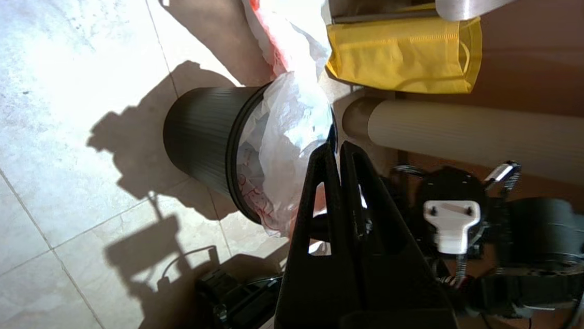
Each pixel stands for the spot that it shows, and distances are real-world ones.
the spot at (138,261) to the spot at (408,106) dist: 79.5 centimeters
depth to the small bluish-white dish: Can't see any small bluish-white dish
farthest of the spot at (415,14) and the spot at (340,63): The spot at (340,63)
